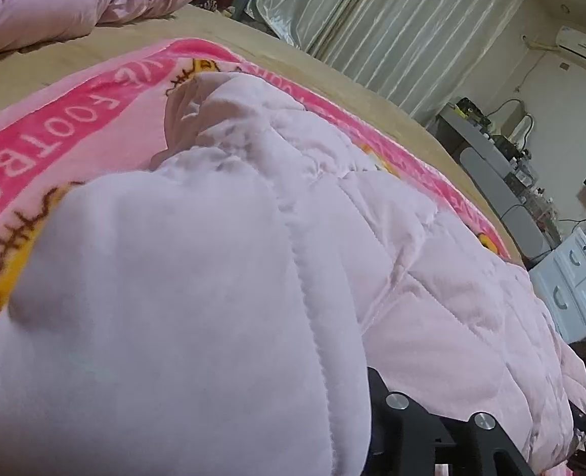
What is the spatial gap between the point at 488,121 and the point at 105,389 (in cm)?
331.3

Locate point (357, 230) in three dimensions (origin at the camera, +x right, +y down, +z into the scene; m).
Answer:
(0.031, -0.004, 0.147)

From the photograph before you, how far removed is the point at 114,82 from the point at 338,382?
405 millimetres

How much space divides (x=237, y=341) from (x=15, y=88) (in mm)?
417

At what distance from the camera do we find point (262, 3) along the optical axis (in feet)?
6.403

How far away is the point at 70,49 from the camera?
14.04 inches

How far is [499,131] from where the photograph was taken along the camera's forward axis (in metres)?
2.421

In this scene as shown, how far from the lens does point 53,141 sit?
8.11 inches

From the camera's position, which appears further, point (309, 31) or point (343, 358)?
point (309, 31)

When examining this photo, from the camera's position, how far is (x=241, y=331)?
0.064 m

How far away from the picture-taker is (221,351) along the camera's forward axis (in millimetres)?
60

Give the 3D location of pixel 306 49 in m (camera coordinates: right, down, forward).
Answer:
(0.156, -1.554, 2.224)

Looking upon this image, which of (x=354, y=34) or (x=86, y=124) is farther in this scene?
(x=354, y=34)

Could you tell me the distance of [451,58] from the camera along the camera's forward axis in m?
2.230

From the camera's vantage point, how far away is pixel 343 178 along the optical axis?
182 mm

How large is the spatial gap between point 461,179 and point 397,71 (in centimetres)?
181.1

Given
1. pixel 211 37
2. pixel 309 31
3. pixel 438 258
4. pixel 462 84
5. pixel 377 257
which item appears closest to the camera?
pixel 377 257

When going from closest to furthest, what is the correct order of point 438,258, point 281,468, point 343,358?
point 281,468, point 343,358, point 438,258

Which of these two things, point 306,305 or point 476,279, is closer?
point 306,305

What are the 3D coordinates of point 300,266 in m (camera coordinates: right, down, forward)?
(0.002, 0.008, 0.082)

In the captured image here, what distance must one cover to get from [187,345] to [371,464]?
56mm

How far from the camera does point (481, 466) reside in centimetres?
5.0
